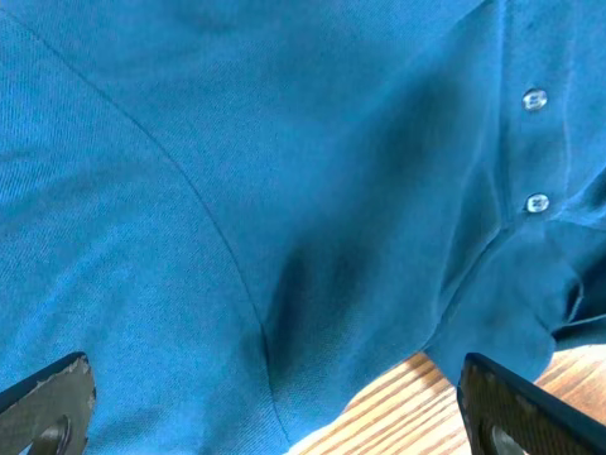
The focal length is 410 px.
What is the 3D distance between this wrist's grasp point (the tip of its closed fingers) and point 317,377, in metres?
0.11

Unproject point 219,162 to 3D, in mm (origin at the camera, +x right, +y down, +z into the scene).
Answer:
(-39, -30, 188)

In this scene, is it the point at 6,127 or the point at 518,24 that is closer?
the point at 6,127

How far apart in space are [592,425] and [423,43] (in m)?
0.19

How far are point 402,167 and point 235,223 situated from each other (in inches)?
3.48

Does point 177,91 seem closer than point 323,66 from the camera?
Yes

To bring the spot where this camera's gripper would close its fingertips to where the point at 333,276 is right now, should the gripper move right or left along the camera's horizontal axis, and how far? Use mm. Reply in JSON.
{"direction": "right", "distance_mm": 22}

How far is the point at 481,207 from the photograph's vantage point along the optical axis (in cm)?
22.7

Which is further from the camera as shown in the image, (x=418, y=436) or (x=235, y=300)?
(x=418, y=436)

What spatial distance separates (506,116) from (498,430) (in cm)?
18.7

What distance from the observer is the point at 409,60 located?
0.21 m

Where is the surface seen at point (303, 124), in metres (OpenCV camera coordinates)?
(0.000, -0.050, 0.201)

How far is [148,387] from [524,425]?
0.532 feet

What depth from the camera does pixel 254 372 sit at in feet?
0.67

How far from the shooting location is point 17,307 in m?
0.16

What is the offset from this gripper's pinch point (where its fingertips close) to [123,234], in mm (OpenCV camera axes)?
(-72, -31, 80)

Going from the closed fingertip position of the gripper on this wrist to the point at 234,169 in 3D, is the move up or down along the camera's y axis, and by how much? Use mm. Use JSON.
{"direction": "up", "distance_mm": 61}

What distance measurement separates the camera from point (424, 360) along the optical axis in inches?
9.91

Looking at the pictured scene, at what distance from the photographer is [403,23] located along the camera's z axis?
0.666ft

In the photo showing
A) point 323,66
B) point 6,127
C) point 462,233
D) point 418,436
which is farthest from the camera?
point 418,436

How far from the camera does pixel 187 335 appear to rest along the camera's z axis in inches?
7.47

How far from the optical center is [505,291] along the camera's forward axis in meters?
0.24

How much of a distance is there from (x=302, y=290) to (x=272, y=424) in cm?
6.9

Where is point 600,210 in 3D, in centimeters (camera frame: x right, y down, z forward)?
(17.5, -1.0, 24.9)

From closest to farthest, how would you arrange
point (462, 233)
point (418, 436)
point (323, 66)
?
point (323, 66)
point (462, 233)
point (418, 436)

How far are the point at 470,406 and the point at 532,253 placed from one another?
18.4 centimetres

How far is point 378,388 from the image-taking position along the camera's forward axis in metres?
0.24
